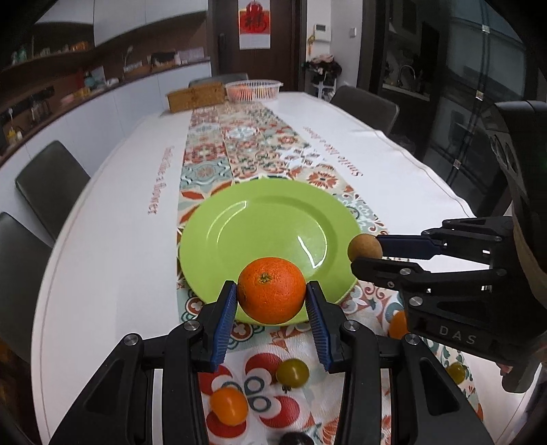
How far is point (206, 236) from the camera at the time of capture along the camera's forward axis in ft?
0.83

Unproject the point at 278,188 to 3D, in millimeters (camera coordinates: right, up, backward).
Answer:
(10, 66, -310)

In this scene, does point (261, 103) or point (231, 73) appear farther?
point (231, 73)

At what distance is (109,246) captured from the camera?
25.7cm

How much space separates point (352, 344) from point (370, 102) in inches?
32.27

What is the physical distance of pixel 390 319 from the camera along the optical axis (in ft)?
0.62

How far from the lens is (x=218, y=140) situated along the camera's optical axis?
490 mm

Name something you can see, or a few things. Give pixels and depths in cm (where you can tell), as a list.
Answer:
- runner (239,144): 46.7 cm
- green plate (267,223): 27.8 cm
- wooden box (196,97): 73.9 cm
- green-yellow tomato (292,373): 14.1 cm
- white basket (253,89): 76.9 cm
- dark fruit (293,440)

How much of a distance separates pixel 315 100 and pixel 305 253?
0.91 metres

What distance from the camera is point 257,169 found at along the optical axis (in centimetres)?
38.3

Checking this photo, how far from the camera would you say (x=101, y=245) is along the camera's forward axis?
25.8 cm

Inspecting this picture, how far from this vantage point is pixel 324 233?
0.867 feet

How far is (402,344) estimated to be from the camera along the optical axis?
2.38 inches

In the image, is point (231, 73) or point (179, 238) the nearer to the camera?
point (179, 238)

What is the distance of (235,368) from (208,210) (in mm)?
199

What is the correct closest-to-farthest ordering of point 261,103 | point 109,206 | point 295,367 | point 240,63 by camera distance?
point 295,367 < point 109,206 < point 261,103 < point 240,63

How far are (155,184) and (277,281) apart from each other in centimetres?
36.5

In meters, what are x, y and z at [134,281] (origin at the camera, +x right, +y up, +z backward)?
(-0.173, -0.061, -0.220)
